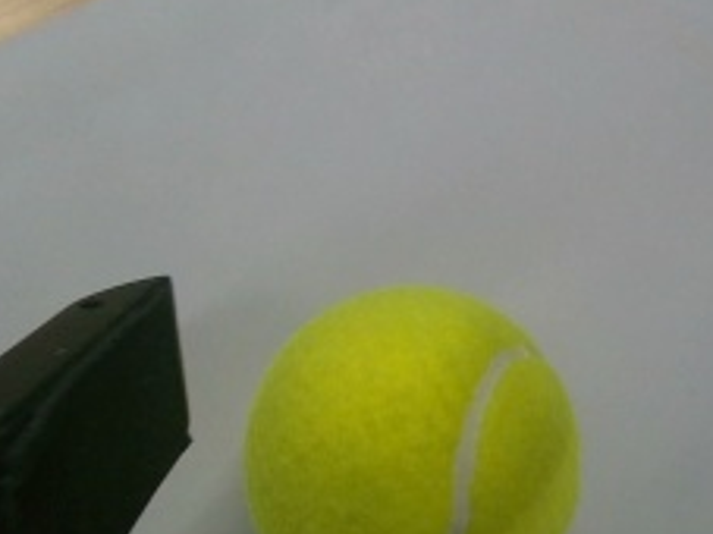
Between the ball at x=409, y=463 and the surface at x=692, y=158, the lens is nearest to the ball at x=409, y=463.
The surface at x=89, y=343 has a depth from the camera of 77 mm.
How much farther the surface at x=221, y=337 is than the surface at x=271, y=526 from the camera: 63 mm.
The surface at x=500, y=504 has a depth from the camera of 106 mm.
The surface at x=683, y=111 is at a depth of 233 mm.
